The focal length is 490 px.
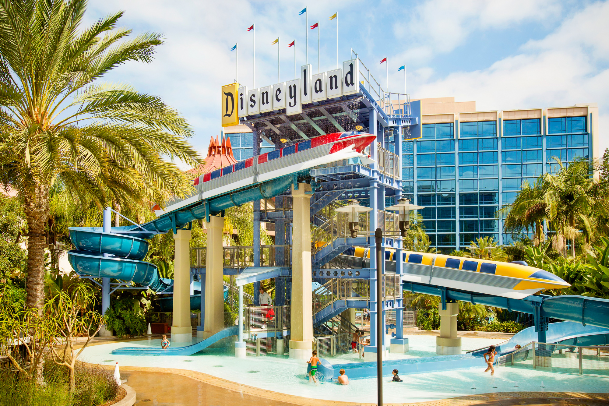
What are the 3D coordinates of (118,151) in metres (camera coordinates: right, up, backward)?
(-4.77, 1.33, -12.53)

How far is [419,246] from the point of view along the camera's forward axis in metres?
37.9

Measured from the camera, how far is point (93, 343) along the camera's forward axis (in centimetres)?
2428

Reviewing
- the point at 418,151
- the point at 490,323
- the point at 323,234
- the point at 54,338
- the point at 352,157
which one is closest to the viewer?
the point at 54,338

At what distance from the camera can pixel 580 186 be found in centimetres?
2617

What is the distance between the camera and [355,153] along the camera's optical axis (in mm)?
19047

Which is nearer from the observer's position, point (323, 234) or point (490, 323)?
point (323, 234)

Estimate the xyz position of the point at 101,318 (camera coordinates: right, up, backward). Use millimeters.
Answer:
(-5108, -2913, -12305)

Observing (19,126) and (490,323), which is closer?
(19,126)

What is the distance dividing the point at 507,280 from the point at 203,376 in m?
12.4

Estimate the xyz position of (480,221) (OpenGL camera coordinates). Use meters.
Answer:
(22.90, -2.45, -63.44)

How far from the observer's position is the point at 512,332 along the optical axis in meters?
29.2

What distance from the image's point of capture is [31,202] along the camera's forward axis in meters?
12.2

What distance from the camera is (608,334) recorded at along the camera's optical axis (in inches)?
834

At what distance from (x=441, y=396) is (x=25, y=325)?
34.9 feet

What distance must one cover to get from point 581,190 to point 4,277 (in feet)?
101

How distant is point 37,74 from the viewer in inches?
483

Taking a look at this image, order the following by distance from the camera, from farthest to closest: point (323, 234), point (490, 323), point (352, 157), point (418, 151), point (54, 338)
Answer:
point (418, 151) → point (490, 323) → point (323, 234) → point (352, 157) → point (54, 338)

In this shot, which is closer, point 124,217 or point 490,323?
point 124,217

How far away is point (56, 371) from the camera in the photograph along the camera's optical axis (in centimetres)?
1259

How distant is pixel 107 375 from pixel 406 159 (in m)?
56.9

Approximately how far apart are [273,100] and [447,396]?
14.3 m

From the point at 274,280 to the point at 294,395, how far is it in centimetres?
2148
